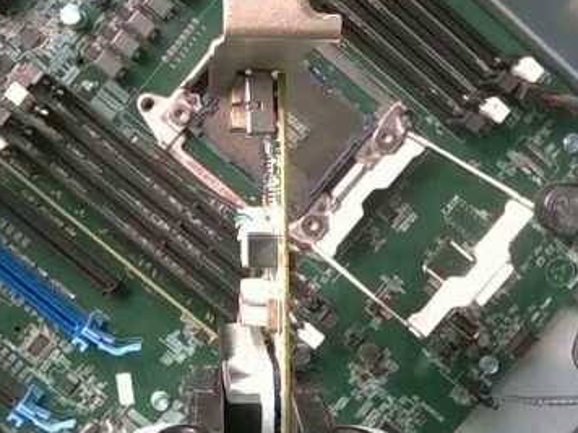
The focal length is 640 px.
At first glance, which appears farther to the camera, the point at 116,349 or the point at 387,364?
the point at 387,364

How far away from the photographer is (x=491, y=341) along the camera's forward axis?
0.286 m

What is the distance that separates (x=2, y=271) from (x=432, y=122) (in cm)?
18.6

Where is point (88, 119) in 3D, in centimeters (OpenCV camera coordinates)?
(-8.1, -3.9, 24.9)

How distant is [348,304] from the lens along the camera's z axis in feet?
0.904

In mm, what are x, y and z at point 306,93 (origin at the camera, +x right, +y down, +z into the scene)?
(7, -51, 263)

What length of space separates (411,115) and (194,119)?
0.090m

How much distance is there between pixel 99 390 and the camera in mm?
264

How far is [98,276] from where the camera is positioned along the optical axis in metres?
0.249

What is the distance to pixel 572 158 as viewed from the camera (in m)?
0.284

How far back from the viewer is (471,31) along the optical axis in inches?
10.43

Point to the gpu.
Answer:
(278, 222)

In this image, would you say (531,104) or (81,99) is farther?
(531,104)

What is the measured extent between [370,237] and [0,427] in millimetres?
176

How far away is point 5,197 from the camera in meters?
0.243

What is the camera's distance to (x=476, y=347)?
284mm

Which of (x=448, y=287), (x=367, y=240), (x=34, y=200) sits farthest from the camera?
(x=367, y=240)

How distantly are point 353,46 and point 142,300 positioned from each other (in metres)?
0.137
